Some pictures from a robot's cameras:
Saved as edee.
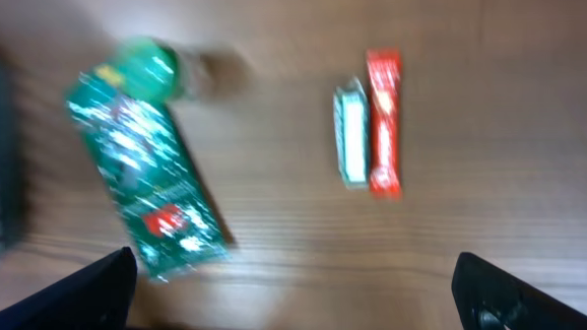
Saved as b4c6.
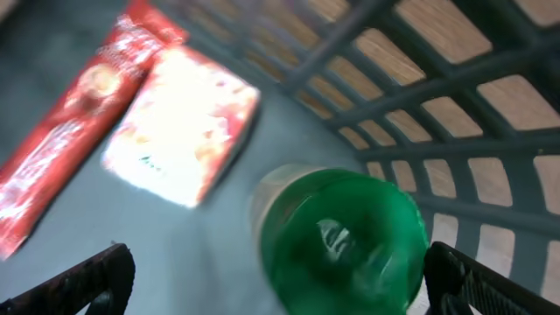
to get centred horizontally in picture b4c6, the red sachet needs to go right.
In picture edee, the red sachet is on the right.
